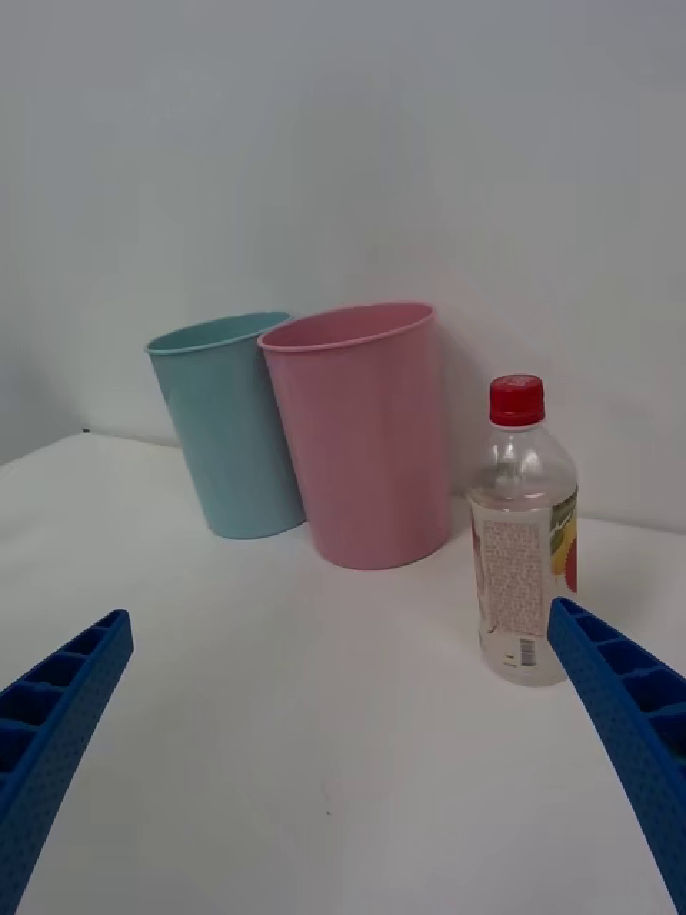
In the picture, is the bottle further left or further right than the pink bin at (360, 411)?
right
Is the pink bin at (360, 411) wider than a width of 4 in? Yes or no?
yes
